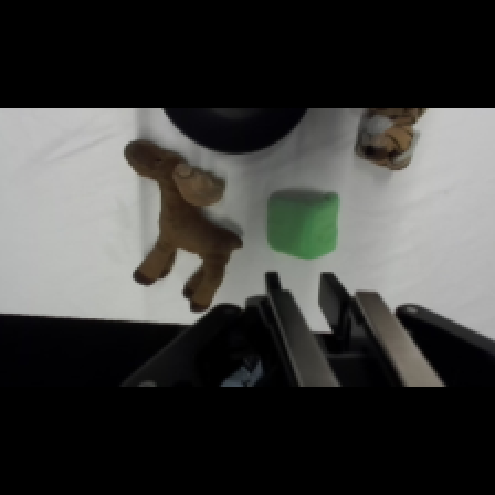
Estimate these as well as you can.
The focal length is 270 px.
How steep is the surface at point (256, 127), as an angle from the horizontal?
around 57 degrees
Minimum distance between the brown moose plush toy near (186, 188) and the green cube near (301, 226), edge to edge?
around 38 millimetres
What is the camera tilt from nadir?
around 20 degrees
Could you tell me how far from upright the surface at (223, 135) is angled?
around 30 degrees
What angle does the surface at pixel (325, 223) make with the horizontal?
around 35 degrees
